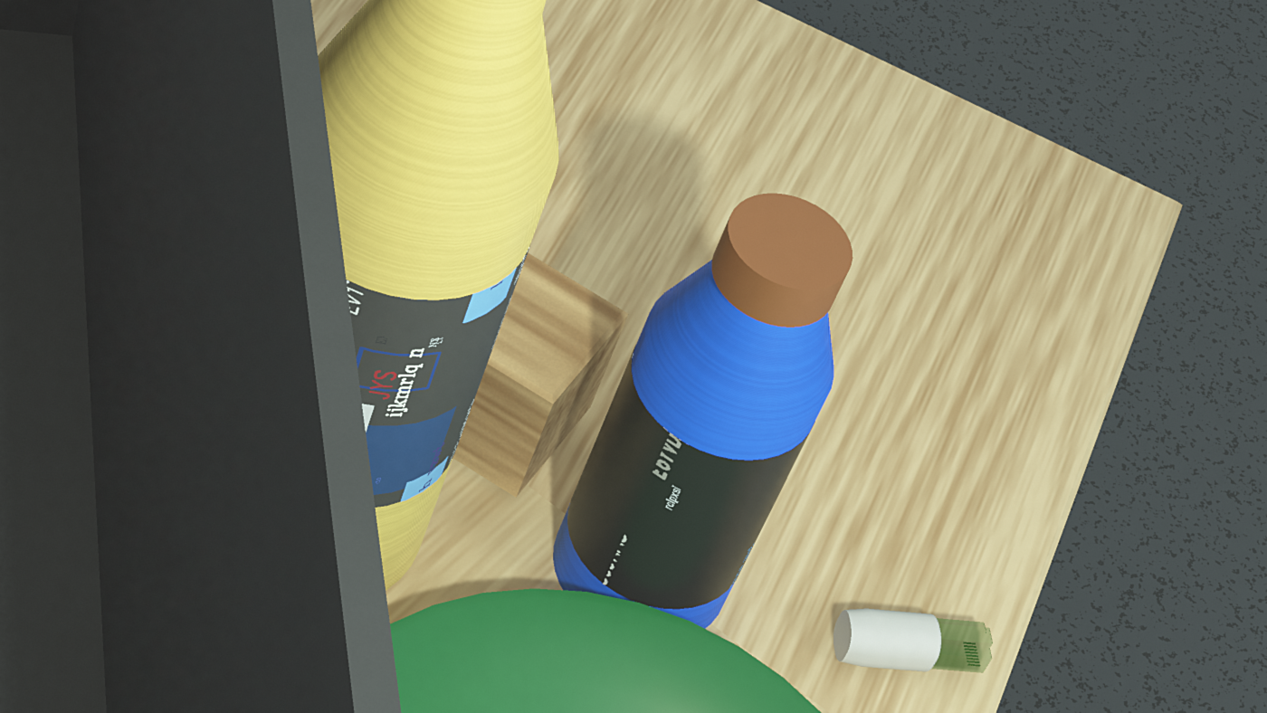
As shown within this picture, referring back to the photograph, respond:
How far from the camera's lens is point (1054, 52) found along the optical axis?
2214mm

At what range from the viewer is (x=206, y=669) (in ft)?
1.818

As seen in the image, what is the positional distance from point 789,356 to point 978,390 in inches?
6.88

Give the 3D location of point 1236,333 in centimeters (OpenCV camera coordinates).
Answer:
(42.7, -1.6, 205.9)

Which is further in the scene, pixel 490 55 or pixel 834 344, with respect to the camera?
pixel 834 344

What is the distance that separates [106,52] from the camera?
2.459 feet

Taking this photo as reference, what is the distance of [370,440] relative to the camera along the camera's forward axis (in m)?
0.671

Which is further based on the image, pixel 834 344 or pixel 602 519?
pixel 834 344

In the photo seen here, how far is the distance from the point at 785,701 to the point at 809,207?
0.127 metres

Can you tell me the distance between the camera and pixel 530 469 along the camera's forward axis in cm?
75.3

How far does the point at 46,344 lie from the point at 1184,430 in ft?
4.398

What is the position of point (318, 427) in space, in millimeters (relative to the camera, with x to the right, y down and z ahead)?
(-51, 11, 469)

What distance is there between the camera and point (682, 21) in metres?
0.906

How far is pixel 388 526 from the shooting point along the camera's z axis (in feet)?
2.301

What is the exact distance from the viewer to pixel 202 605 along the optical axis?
22.17 inches

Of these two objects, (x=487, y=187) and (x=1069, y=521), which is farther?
(x=1069, y=521)

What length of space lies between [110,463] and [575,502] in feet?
0.384

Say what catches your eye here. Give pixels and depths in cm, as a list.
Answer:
- bottle [709, 415]: 67.6 cm
